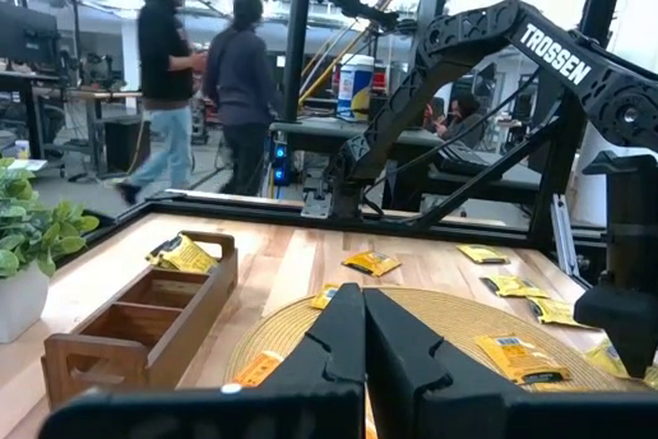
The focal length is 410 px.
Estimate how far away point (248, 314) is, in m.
0.497
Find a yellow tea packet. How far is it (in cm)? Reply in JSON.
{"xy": [508, 286], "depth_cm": 62.5}
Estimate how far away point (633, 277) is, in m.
0.382
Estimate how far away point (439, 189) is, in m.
0.957
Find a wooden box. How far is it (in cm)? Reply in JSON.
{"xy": [130, 347], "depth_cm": 29.9}
